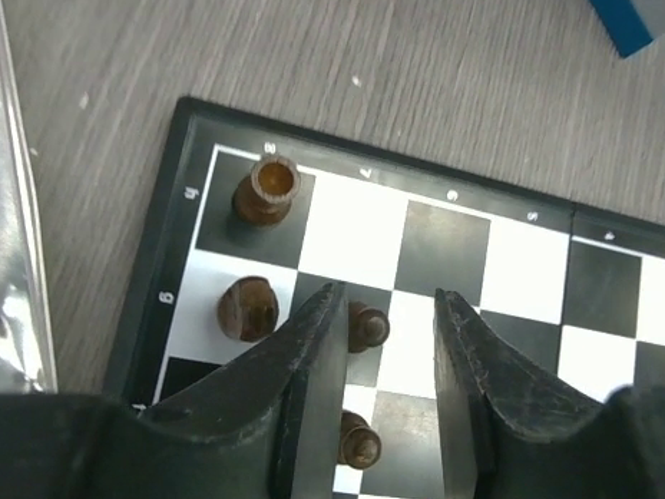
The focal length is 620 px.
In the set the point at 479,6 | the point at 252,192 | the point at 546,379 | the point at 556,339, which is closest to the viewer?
the point at 546,379

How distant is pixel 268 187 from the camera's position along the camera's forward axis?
170 millimetres

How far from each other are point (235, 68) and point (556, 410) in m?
0.17

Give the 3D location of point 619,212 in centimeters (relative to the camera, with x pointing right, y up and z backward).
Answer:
(11.9, 1.5, -24.4)

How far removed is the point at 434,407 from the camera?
200mm

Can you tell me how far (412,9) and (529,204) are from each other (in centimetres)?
8.8

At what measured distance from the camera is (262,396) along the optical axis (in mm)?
84

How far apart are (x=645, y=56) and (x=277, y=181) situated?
0.19 meters

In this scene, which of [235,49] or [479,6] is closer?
[235,49]

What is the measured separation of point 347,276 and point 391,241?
19 mm

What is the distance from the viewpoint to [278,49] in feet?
0.72

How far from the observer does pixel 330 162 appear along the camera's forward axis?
8.01 inches

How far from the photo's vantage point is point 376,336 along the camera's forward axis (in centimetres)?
19.3

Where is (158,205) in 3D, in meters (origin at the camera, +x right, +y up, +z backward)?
(-0.051, 0.013, -0.190)

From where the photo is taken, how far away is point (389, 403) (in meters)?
0.20

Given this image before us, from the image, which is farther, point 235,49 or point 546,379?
point 235,49

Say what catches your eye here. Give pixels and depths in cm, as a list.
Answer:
- corner square (221, 233): 19.2 cm

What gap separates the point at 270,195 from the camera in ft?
0.55
